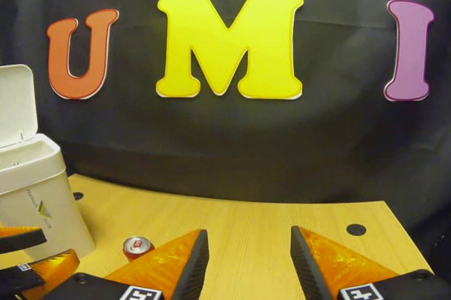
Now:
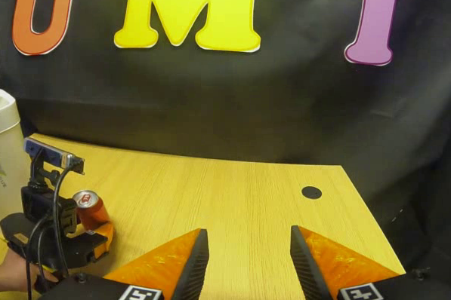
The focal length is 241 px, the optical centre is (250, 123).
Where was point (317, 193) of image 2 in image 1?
[362, 230]
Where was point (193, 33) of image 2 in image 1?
[236, 82]
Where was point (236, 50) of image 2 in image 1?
[279, 98]
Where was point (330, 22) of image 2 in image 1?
[368, 61]
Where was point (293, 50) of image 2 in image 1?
[334, 93]
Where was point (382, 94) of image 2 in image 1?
[422, 127]
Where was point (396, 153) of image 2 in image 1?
[437, 184]
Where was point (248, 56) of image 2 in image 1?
[290, 103]
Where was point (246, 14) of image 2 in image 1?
[286, 60]
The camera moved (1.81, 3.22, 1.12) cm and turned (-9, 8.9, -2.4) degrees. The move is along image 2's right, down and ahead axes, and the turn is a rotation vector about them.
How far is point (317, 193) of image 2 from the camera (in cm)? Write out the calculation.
In image 1: (362, 230)
Lens distortion: too large to triangulate
Estimated depth ≈ 60.0 cm
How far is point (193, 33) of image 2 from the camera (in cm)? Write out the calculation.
In image 1: (236, 82)
Lens distortion: too large to triangulate
Estimated depth ≈ 47.6 cm
